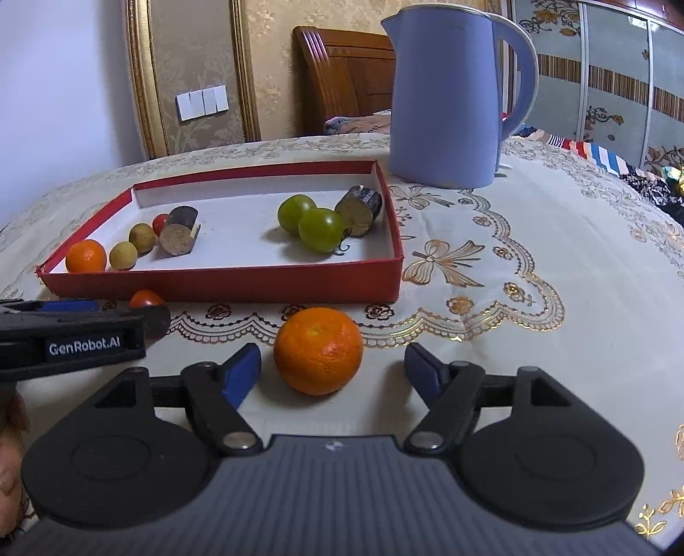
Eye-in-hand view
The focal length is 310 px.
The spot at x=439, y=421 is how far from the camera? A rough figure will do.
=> That's 6 cm.
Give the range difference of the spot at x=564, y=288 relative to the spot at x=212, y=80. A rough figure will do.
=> Something like -67 cm.
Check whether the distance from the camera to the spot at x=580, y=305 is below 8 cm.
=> nope
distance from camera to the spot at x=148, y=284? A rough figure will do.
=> Its depth is about 20 cm.
